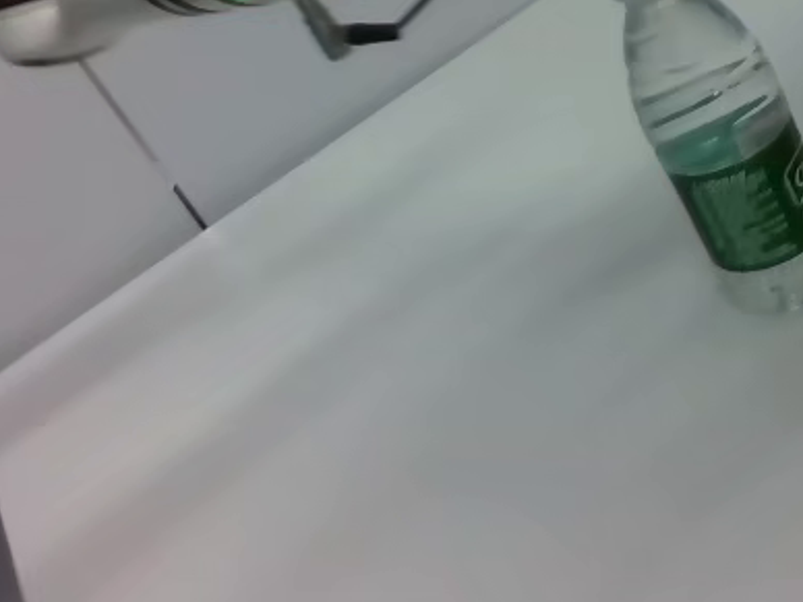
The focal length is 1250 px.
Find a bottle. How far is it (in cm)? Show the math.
Pixel: (706, 92)
Edge pixels: (657, 148), (779, 87)
Apparent size = √((779 − 657)² + (148 − 87)²) = 136 px
Physical size ≈ 5.6 cm
Distance from the camera = focal length × physical size / apparent size = 1250 × 5.6 / 136 = 51.5 cm
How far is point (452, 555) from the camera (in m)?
0.510
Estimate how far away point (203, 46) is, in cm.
93.1
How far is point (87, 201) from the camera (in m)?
0.904
